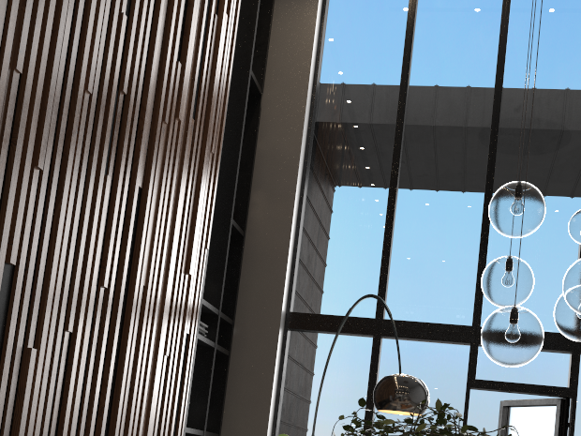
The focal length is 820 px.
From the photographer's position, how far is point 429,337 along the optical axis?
7146 millimetres

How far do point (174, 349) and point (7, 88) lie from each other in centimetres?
240

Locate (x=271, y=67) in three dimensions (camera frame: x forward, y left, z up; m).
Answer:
(8.08, 0.17, 1.37)

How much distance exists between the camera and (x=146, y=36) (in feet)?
16.1

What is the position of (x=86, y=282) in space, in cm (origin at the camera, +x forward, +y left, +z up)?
(419, 103, -33)

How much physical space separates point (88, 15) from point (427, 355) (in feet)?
14.0

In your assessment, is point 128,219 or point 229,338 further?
point 229,338

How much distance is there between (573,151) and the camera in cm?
753

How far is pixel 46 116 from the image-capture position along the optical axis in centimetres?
380

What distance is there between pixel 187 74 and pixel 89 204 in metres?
1.60

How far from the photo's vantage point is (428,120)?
311 inches

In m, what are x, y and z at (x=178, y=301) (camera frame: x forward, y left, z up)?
(5.50, 0.75, -0.55)

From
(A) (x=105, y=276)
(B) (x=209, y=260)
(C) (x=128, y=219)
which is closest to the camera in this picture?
(A) (x=105, y=276)

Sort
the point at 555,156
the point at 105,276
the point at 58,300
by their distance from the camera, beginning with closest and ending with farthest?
the point at 58,300, the point at 105,276, the point at 555,156

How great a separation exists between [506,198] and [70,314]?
213 cm

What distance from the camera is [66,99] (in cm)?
401

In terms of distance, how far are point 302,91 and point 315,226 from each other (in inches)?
48.5

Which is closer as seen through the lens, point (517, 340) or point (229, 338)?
point (517, 340)

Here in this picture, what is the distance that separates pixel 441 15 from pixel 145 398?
195 inches

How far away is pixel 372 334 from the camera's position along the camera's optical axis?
7.26 metres

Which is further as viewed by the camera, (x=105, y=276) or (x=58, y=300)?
(x=105, y=276)

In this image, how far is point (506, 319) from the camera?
3.06m

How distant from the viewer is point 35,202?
12.4 ft
